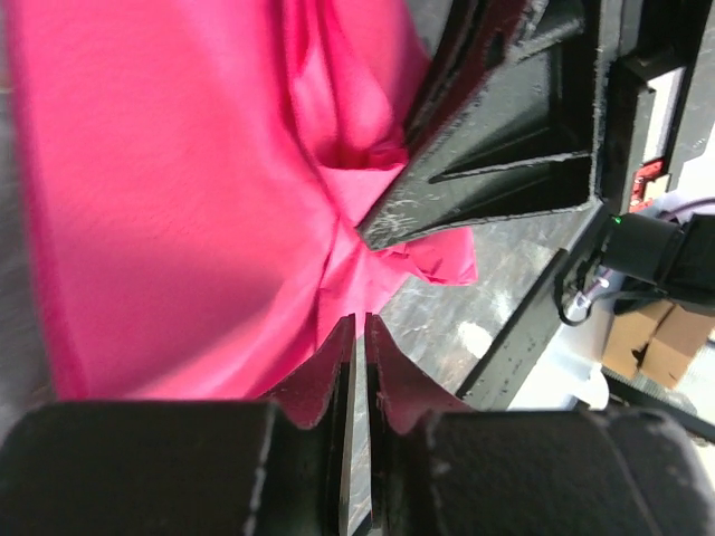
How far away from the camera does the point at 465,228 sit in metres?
0.19

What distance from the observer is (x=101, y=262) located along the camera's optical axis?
0.11 meters

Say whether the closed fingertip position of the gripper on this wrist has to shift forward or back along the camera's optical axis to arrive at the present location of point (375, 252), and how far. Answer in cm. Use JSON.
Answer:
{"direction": "forward", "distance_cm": 2.8}

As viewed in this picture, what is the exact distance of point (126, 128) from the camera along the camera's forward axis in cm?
10.0

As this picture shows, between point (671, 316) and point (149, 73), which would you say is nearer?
point (149, 73)

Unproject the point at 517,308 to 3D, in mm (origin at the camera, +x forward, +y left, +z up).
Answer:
(374, -132, -33)

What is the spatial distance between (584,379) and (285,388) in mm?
819

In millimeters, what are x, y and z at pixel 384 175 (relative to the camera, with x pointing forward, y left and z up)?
(143, -7, 31)

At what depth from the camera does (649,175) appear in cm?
12.7

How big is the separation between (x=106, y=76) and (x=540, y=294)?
36.8cm

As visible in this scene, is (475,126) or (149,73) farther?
(475,126)

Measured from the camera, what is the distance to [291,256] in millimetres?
146

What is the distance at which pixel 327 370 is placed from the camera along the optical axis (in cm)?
9.7

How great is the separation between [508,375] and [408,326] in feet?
0.70

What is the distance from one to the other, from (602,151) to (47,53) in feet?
0.46

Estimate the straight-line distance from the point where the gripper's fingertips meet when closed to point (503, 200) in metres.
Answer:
0.07

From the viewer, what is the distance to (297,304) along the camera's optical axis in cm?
15.6

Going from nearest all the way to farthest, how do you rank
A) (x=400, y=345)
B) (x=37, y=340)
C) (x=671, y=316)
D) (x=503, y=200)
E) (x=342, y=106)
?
1. (x=37, y=340)
2. (x=342, y=106)
3. (x=503, y=200)
4. (x=400, y=345)
5. (x=671, y=316)

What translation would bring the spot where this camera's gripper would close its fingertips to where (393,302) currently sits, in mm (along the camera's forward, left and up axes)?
(64, -16, 3)

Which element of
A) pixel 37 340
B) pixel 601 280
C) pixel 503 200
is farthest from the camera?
pixel 601 280

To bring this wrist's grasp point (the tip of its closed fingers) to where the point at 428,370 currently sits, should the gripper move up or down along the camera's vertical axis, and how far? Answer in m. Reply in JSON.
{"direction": "down", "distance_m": 0.044}

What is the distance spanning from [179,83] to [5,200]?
0.148 feet

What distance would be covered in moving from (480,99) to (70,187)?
0.10 meters

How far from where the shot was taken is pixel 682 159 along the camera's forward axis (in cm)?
12.2

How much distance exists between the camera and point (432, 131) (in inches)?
5.17

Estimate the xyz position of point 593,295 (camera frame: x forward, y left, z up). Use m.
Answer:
(0.456, -0.241, -0.027)

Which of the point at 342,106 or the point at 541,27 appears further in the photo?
the point at 342,106
